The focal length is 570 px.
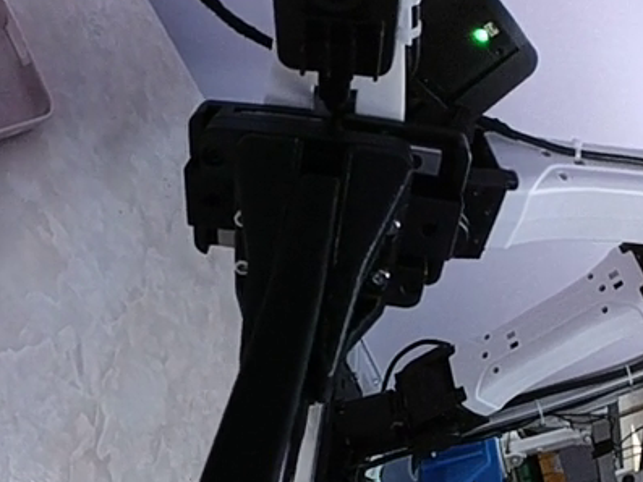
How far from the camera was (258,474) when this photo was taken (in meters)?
0.080

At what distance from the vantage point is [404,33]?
168 millimetres

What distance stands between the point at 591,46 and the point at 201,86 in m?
0.430

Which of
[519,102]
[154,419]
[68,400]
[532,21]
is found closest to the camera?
[68,400]

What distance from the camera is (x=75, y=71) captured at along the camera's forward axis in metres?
0.355

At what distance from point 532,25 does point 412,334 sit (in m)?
0.436

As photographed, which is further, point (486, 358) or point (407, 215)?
point (486, 358)

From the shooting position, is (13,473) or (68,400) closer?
(13,473)

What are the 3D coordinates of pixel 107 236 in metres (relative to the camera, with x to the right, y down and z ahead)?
(-0.128, -0.004, 0.329)

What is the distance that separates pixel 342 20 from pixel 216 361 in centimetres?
29.9

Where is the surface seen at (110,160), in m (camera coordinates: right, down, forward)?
(-0.139, -0.055, 0.362)

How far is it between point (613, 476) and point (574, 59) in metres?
0.676

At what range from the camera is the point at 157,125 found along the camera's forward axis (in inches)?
17.54

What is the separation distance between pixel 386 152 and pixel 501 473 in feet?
2.934

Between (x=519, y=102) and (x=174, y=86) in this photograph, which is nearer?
(x=174, y=86)

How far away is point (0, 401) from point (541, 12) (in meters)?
0.602

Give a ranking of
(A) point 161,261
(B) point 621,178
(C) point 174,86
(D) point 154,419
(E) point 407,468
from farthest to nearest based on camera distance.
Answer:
(E) point 407,468 → (C) point 174,86 → (A) point 161,261 → (B) point 621,178 → (D) point 154,419

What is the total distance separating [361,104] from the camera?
0.656 ft

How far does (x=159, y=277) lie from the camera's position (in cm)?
37.0

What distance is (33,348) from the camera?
9.45 inches

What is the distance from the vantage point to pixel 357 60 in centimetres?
16.4

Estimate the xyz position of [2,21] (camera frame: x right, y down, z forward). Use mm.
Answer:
(-184, -134, 285)

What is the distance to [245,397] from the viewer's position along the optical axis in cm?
9.2
